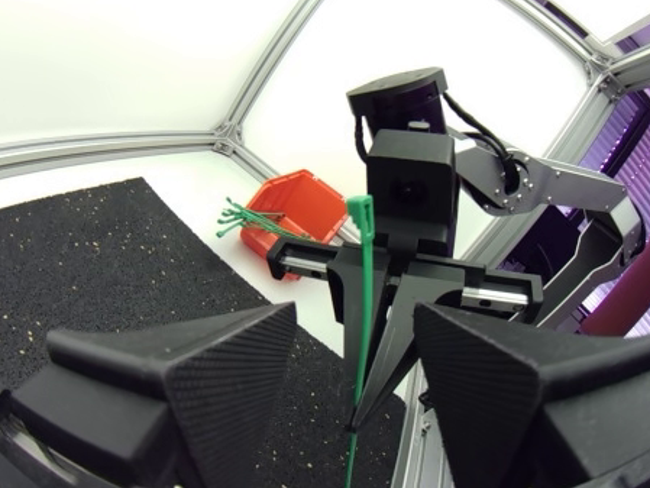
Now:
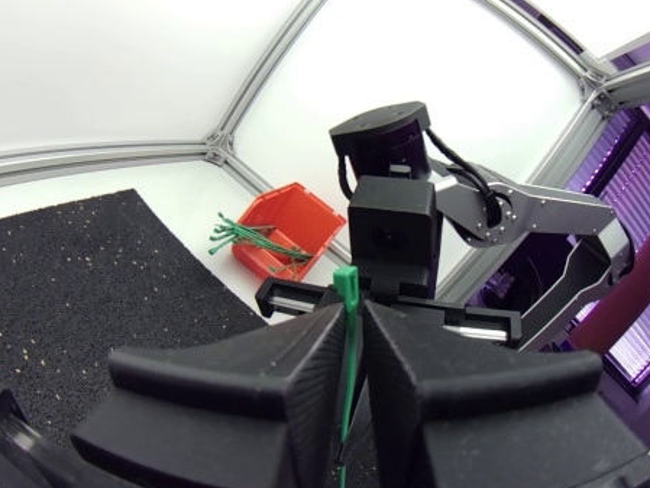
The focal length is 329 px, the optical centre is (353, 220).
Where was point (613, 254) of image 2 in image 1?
[625, 232]
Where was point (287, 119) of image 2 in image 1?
[294, 108]
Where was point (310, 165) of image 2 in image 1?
[318, 155]
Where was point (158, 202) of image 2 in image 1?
[167, 190]
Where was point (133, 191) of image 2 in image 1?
[142, 180]
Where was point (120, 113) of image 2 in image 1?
[128, 104]
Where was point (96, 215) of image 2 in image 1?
[104, 202]
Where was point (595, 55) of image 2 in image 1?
[600, 39]
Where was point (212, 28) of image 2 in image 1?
[217, 18]
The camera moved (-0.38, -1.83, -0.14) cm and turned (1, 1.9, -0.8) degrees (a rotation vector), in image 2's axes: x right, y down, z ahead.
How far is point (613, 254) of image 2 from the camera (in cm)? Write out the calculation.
In image 1: (625, 232)
Lens distortion: too large to triangulate
Estimated depth ≈ 31.6 cm
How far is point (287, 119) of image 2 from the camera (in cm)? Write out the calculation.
In image 1: (294, 108)
Lens distortion: small
Without the rotation = (294, 108) rotated by (-1, -1.9, 0.8) degrees = (285, 113)
Parallax in y = 113 - 119 = -6 px, too small to triangulate
Estimated depth ≈ 80.9 cm
